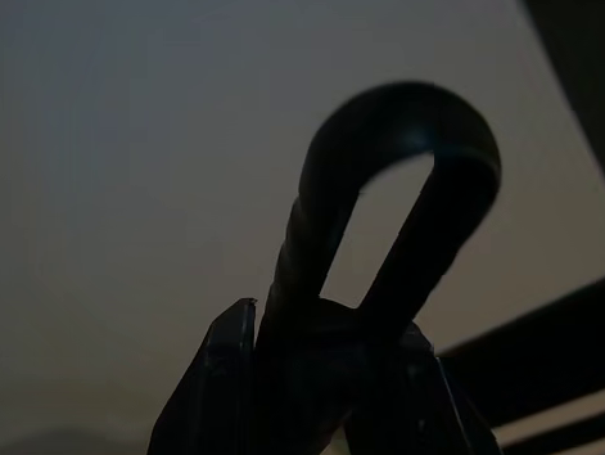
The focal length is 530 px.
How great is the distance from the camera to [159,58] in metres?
0.298

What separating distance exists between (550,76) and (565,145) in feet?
0.258

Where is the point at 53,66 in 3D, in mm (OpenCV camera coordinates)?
(-135, -87, 279)

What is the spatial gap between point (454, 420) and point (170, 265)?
0.391 metres

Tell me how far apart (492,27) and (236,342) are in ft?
1.042

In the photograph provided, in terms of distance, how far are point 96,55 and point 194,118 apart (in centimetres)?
7.1

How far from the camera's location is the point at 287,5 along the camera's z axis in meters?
0.299

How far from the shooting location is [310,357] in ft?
0.294

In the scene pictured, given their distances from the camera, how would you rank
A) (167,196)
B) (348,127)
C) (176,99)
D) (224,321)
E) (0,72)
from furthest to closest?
(167,196) → (176,99) → (0,72) → (224,321) → (348,127)

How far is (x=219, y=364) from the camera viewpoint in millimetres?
79

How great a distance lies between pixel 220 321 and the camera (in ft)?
0.312

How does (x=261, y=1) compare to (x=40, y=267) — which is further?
(x=40, y=267)

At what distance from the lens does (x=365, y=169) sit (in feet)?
0.236

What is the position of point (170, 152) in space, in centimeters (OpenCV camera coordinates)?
(-8.9, -5.0, 34.9)

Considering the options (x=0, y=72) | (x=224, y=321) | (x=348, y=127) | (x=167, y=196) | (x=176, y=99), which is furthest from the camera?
(x=167, y=196)

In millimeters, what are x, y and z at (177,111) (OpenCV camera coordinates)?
(-78, -73, 327)

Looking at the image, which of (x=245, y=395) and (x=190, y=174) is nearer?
(x=245, y=395)

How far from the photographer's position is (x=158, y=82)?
308 mm

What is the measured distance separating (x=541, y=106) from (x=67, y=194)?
13.54 inches

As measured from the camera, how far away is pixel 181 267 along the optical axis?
1.459 ft

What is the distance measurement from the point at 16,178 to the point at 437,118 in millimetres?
325

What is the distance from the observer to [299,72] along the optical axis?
0.331 meters
